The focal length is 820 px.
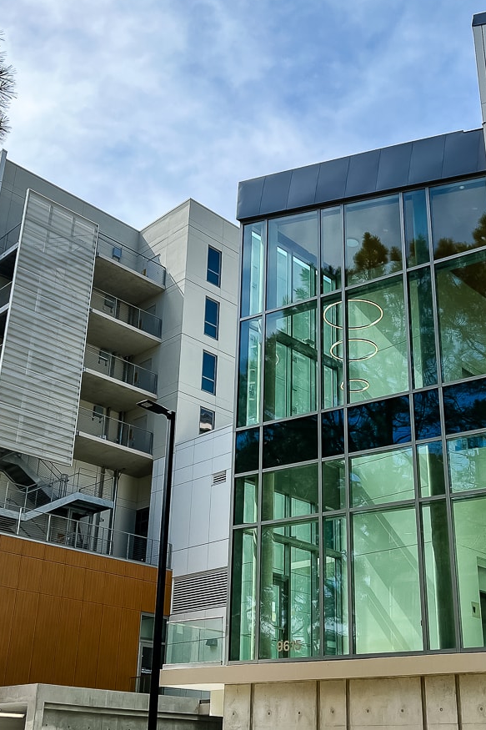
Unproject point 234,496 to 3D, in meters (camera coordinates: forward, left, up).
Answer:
(17.30, 0.18, -2.81)

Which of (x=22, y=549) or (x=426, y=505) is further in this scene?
(x=22, y=549)

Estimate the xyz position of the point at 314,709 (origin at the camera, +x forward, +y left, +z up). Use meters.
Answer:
(14.65, -1.31, -6.28)

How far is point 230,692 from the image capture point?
16.1 meters

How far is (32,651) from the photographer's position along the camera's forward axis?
88.0ft

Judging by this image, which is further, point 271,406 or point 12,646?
point 12,646

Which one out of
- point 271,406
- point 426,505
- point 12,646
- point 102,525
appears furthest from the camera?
point 102,525

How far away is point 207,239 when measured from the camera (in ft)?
139

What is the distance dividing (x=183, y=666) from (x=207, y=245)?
2810cm

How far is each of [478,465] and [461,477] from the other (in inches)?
14.4

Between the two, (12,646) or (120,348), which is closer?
(12,646)

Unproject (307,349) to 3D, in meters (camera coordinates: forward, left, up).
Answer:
(17.41, -1.37, 0.34)

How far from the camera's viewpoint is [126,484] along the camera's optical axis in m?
38.7

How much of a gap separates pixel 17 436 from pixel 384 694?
21905mm

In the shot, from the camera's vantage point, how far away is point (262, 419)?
17527 mm

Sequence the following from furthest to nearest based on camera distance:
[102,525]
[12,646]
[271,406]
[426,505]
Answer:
[102,525]
[12,646]
[271,406]
[426,505]

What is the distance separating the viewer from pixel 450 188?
16.4 m

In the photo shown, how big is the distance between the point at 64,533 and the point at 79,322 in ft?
30.7

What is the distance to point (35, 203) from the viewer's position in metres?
36.5

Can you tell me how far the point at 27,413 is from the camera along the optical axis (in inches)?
1301

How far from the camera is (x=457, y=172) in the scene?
16.2 meters

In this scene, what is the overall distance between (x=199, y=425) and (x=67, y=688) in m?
17.1

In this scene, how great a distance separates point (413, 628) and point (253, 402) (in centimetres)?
616
